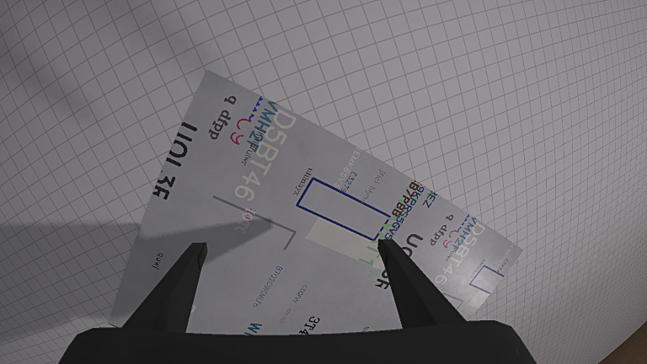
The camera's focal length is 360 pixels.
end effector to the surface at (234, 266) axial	2 inches
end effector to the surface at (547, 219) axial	4 inches
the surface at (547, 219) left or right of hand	right
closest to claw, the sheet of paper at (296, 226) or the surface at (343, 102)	the sheet of paper
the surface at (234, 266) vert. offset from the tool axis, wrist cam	down: 2 inches
